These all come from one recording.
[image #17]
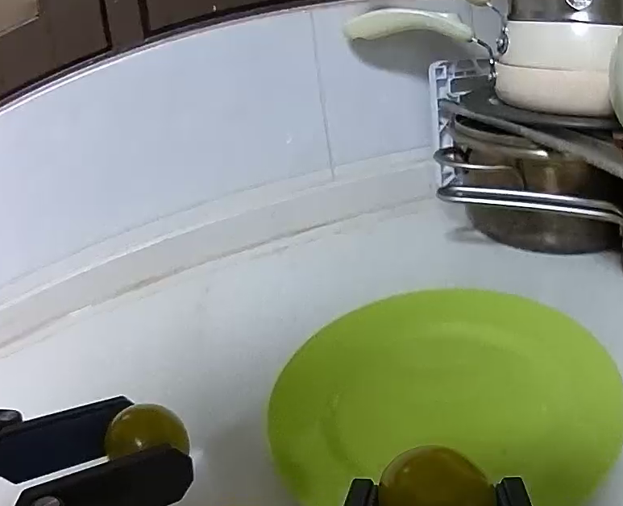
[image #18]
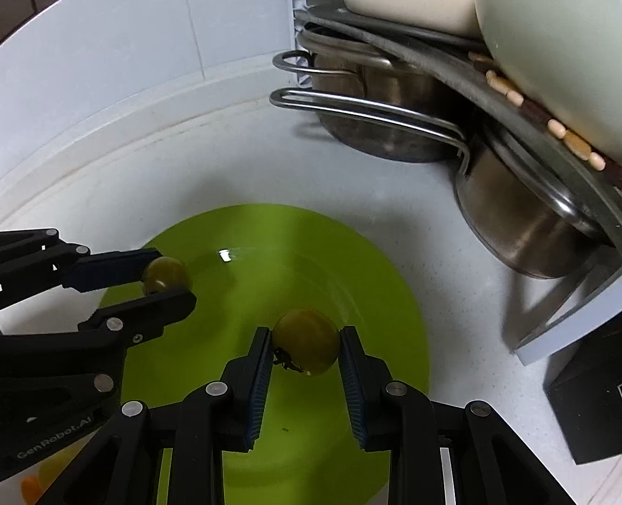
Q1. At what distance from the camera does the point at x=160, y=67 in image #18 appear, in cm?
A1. 27.1

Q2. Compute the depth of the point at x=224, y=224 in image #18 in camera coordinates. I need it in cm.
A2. 20.4

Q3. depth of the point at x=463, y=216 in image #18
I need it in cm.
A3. 22.5

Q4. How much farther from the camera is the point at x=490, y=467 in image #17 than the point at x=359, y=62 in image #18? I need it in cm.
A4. 5.4

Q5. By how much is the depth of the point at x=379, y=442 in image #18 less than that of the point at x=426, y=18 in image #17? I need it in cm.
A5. 37.7

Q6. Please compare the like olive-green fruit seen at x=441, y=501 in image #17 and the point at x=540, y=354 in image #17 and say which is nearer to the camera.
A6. like olive-green fruit seen at x=441, y=501 in image #17

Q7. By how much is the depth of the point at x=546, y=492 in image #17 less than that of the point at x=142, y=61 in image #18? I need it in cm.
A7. 4.7

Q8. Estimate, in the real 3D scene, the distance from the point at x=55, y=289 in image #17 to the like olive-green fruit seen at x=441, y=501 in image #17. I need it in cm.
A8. 54.1

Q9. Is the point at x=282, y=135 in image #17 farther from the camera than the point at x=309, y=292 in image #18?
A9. Yes

